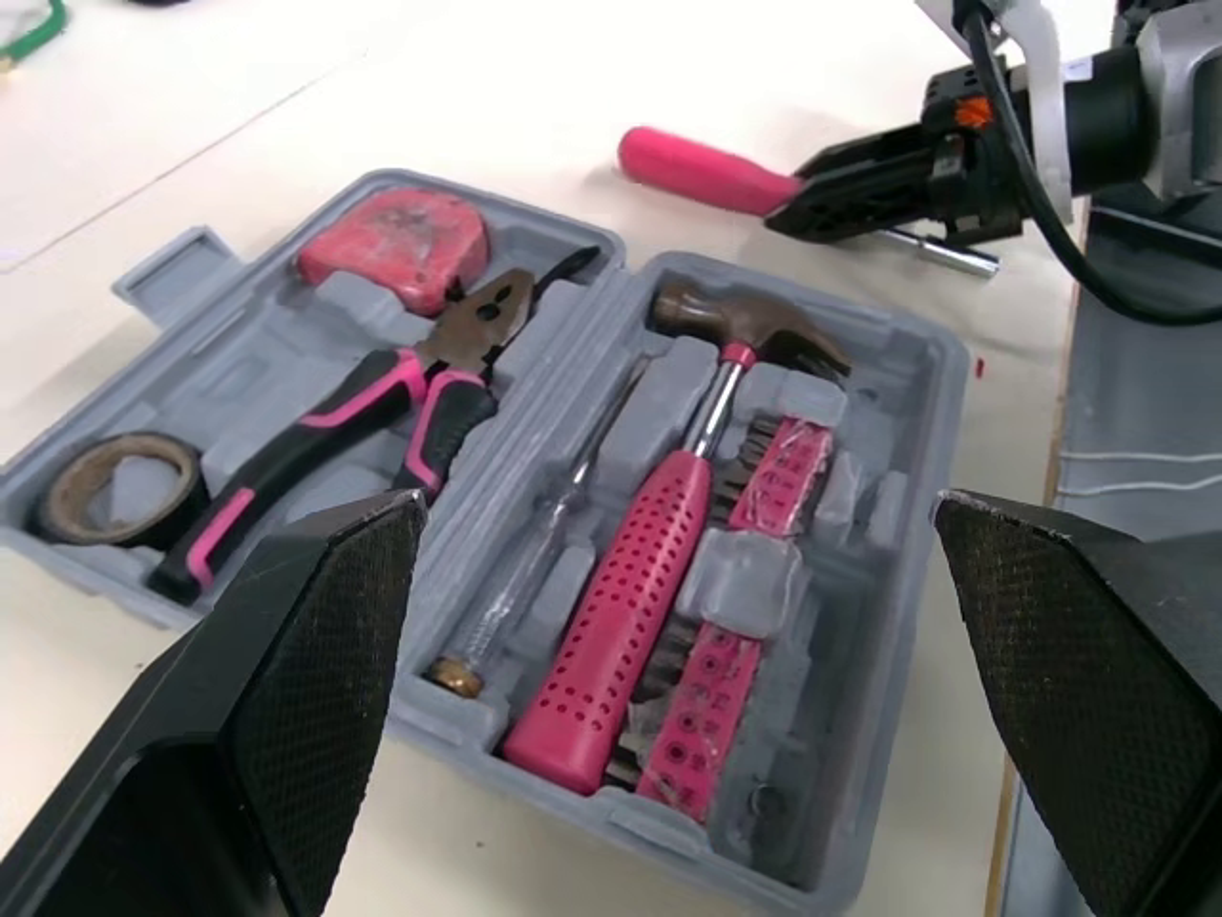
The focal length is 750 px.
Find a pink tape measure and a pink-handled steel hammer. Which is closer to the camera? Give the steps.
Pink tape measure: at (392, 237), depth ≈ 28.1 cm
Pink-handled steel hammer: at (659, 575), depth ≈ 20.2 cm
Compare the depths: 20.2 < 28.1
Closer: pink-handled steel hammer
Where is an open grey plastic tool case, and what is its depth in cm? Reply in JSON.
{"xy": [231, 335], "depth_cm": 25.8}
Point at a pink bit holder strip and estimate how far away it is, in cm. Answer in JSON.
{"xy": [707, 703], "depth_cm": 18.1}
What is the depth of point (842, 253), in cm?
32.7
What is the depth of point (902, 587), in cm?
20.2
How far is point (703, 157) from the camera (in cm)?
33.4
